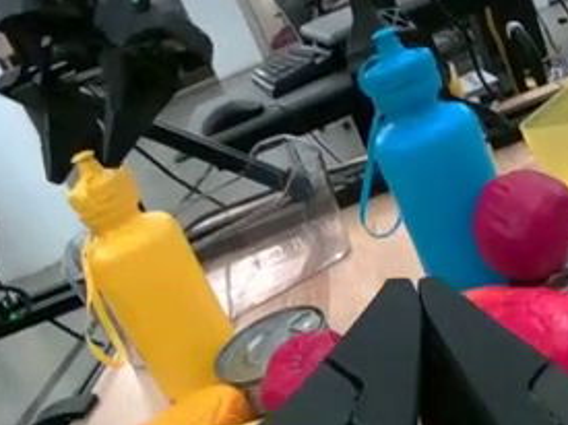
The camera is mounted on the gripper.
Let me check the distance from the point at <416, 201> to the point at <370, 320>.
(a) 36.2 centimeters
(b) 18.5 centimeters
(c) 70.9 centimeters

a

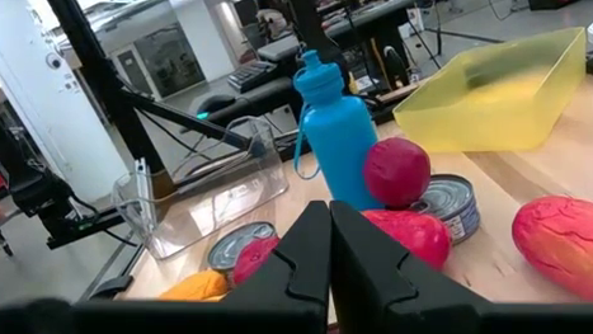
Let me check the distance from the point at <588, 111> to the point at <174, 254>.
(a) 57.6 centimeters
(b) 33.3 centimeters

a

